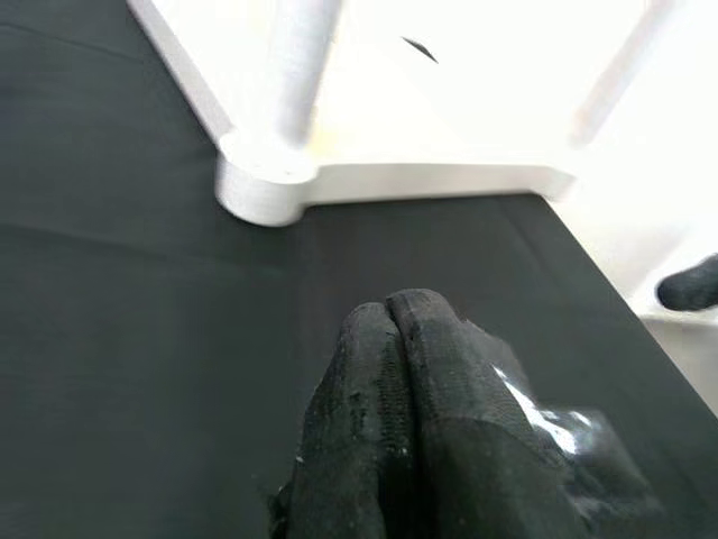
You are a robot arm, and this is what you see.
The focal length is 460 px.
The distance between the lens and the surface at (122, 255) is 9 in.
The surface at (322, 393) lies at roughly 3 in from the camera.
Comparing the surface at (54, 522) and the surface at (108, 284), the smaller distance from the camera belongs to the surface at (54, 522).
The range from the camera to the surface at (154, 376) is 7 in.
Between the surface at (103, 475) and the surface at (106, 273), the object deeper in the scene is the surface at (106, 273).
